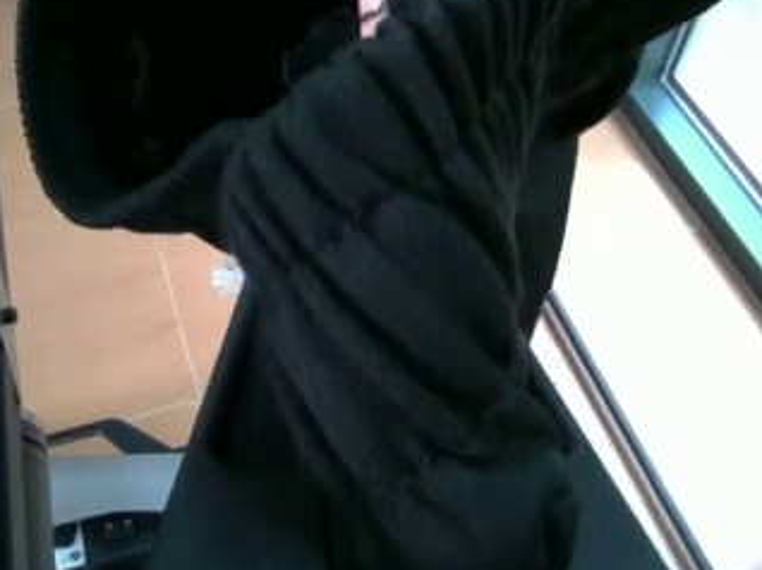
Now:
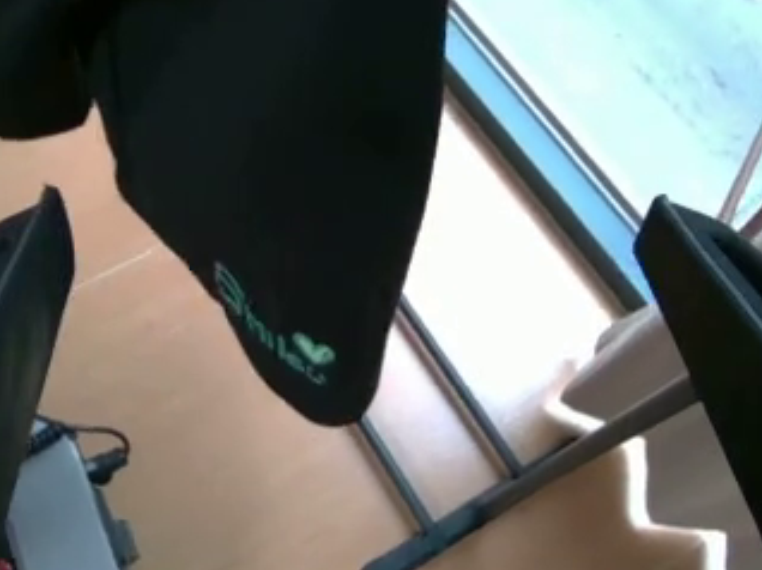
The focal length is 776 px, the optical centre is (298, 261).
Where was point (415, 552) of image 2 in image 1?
out of view
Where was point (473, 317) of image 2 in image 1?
[704, 455]
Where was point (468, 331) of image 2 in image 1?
[697, 470]
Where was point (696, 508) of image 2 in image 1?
out of view
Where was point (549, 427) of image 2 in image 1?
out of view
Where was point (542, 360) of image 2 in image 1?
out of view
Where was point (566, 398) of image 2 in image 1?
out of view
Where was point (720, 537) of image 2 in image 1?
out of view
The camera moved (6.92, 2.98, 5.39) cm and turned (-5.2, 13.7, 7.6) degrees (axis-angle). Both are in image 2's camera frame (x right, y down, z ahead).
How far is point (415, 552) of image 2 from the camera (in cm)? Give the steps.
Match in image 1: out of view, so can't triangulate
Estimated depth ~ 113.2 cm
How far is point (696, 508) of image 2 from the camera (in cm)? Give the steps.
Match in image 1: out of view, so can't triangulate
Estimated depth ~ 112.6 cm
